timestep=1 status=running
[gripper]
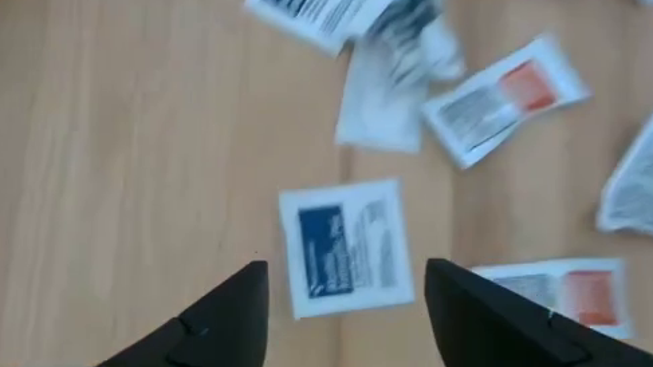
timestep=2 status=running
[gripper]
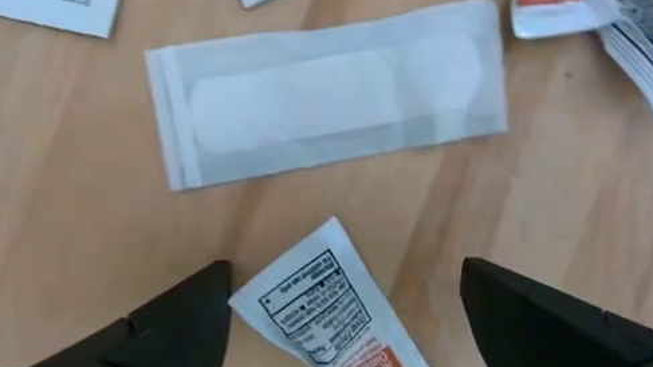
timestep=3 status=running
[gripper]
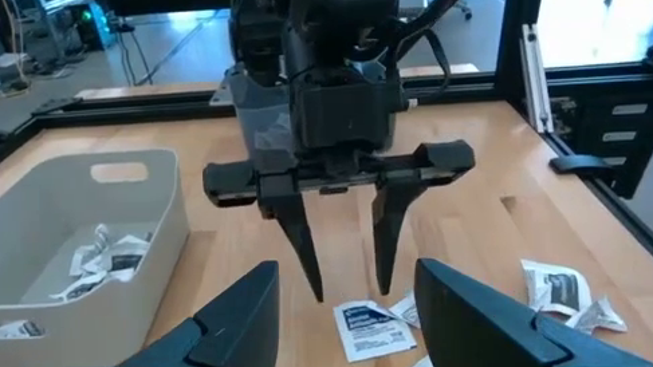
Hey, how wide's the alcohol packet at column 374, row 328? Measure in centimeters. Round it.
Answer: 5 cm
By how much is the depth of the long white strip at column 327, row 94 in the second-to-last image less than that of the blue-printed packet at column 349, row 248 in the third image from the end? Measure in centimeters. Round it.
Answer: 7 cm
